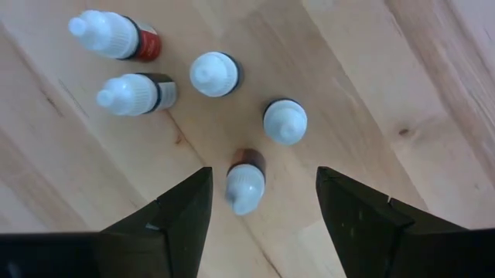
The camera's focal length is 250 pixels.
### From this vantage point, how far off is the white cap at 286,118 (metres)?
0.093 m

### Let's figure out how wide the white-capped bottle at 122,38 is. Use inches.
0.7 in

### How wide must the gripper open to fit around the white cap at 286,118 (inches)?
0.6 in

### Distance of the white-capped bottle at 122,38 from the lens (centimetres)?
9.8 cm

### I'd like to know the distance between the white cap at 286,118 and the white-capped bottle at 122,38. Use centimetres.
7.1 cm

